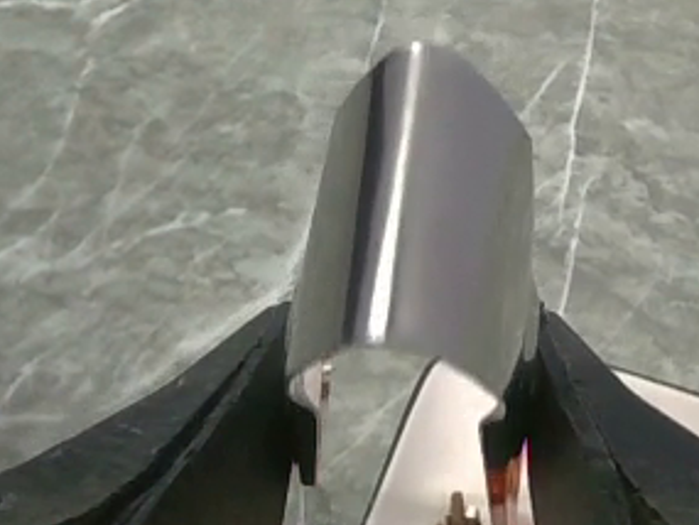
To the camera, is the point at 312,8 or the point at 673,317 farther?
the point at 312,8

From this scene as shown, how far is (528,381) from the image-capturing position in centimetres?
12.8

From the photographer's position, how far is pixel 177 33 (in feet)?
1.530

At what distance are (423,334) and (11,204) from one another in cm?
35.0

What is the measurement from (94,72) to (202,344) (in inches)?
6.13

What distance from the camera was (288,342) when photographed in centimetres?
13.2

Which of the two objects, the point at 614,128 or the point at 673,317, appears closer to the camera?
the point at 673,317

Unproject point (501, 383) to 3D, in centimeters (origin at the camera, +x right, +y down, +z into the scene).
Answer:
(1.9, 1.5, 12.1)

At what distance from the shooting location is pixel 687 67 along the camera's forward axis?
1.389 ft

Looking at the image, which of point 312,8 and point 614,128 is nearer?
point 614,128

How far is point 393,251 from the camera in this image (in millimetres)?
117

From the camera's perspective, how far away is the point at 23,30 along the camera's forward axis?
0.478 metres

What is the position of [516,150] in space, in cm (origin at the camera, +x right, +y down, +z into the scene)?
(2.4, -1.6, 13.6)

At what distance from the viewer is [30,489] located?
0.277 feet

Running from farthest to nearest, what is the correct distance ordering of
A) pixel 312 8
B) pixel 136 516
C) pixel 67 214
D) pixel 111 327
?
pixel 312 8 → pixel 67 214 → pixel 111 327 → pixel 136 516

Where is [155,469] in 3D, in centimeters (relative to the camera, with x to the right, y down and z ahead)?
(-1.7, 1.8, 8.8)

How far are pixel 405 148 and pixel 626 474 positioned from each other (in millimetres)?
55

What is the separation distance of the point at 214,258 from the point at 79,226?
2.43 inches

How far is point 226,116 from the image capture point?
0.438 m

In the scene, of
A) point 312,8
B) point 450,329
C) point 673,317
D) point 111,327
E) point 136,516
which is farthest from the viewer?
point 312,8

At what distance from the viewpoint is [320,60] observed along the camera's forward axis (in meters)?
0.448

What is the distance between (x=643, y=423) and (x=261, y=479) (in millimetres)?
49

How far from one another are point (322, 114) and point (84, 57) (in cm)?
12.1
